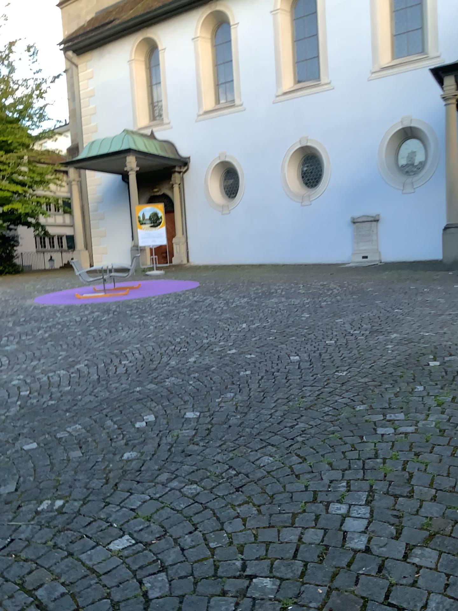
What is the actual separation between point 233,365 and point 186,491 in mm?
2281

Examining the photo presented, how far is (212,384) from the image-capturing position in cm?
417

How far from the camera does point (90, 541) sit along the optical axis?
2.12 m

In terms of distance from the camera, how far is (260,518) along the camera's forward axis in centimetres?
214

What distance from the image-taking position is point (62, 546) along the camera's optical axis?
6.91 ft

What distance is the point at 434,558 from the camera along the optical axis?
1.78 metres

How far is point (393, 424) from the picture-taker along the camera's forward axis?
2.92 meters

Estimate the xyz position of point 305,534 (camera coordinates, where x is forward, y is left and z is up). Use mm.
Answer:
(1988, -303, -924)

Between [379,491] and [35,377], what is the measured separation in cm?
358

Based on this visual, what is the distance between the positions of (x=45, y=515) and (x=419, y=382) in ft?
8.44

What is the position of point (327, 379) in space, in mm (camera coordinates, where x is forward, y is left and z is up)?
(3955, -771, -629)

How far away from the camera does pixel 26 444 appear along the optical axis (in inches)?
127

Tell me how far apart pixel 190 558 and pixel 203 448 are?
1.00 metres

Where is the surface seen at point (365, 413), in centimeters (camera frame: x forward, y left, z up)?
(317, -86, -71)

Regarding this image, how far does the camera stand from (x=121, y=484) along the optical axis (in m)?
2.59

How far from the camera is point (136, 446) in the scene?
120 inches

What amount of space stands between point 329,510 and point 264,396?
1.63 metres
